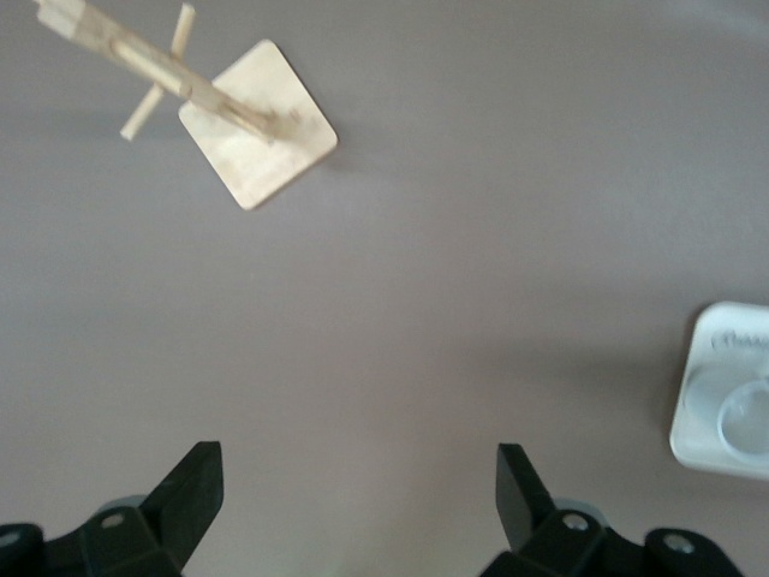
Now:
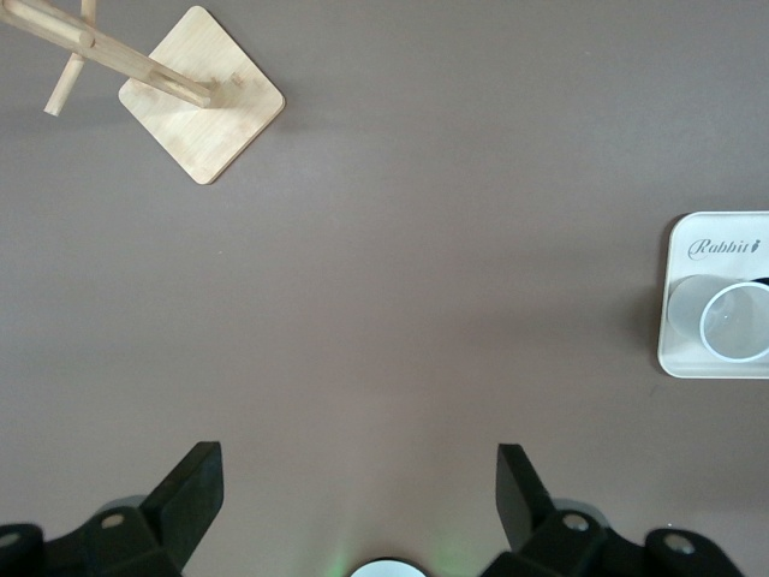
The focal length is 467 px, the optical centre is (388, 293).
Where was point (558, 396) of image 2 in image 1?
[564, 464]
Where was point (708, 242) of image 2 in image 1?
[733, 334]
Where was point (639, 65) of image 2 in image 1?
[685, 155]
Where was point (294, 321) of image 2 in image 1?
[314, 353]
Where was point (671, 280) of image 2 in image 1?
[691, 366]
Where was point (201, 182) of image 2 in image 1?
[244, 206]
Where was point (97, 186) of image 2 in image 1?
[143, 195]
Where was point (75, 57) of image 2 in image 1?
[156, 87]
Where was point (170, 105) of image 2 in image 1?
[227, 129]
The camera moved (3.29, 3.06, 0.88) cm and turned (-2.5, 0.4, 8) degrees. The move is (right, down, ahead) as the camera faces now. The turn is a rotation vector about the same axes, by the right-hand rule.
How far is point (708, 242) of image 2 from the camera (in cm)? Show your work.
Match in image 1: (733, 334)
Lens distortion: small
Without the rotation = (733, 334) rotated by (2.5, -0.4, -8) degrees = (729, 266)
Disparity in y = 266 - 242 = 24 px
Pixels from centre = 266 - 293 = -27 px
Depth = (focal length × move down - pixels from centre × move ahead) / disparity = (467 × 3.06 - (-27) × 0.88) / 24 = (1429.02 - (-23.76)) / 24 = 1452.78 / 24 = 60.5 cm
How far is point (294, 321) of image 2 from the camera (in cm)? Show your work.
Match in image 1: (314, 353)
Lens distortion: small
Without the rotation = (314, 353) rotated by (2.5, -0.4, -8) degrees = (319, 342)
Disparity in x = 319 - 294 = 25 px
Pixels from centre = 319 - 388 = -69 px
Depth = (focal length × move right - pixels from centre × move ahead) / disparity = (467 × 3.29 - (-69) × 0.88) / 25 = (1536.43 - (-60.72)) / 25 = 1597.15 / 25 = 63.9 cm
